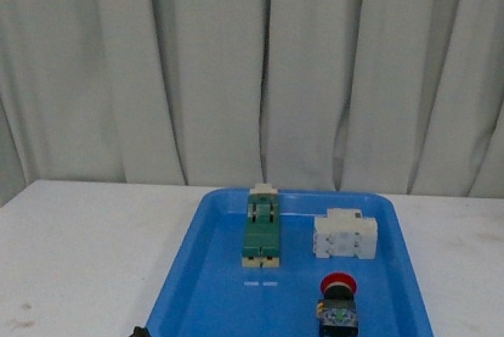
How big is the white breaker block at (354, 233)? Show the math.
True size ≈ 7.5 cm
Edges: (315, 232), (377, 234)
Size in the image = √((377 - 315)² + (234 - 232)²) = 62 px
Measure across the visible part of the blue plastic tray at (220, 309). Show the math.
True size ≈ 26.3 cm
Edges: (168, 272), (416, 281)
Size in the image = √((416 - 168)² + (281 - 272)²) = 248 px
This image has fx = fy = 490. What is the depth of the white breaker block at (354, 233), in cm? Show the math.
Distance from the camera = focal length · true size / size in the image = 490 · 7.5 / 62 = 59.3 cm
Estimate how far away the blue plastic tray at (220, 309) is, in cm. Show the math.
Distance from the camera = focal length · true size / size in the image = 490 · 26.3 / 248 = 52.0 cm
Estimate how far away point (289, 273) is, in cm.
57.7
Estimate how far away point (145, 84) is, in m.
0.669
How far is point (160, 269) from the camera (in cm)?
58.1
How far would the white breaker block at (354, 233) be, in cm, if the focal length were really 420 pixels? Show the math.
Distance from the camera = focal length · true size / size in the image = 420 · 7.5 / 62 = 50.8 cm
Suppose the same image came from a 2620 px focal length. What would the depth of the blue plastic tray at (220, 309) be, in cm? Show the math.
Distance from the camera = focal length · true size / size in the image = 2620 · 26.3 / 248 = 277.8 cm
